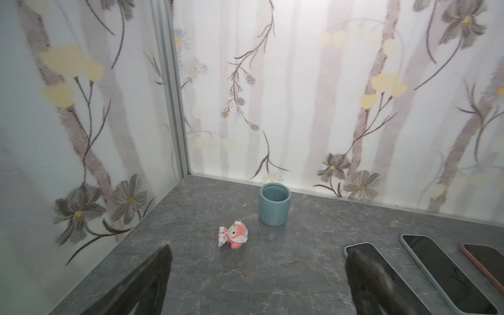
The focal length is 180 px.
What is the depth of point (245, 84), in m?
0.504
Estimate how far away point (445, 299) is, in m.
0.312
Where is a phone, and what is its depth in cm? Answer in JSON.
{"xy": [464, 298], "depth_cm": 31.0}
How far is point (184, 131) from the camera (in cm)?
58.5
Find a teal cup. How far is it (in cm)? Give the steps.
Position in the image: (273, 193)
Endpoints: (259, 203), (289, 205)
Size in pixels = sqrt((289 - 259)^2 + (205 - 203)^2) = 30 px
Actual size: about 7.1 cm
Distance from the camera = focal length * actual size / size in pixels = 180 * 7.1 / 30 = 42.6 cm
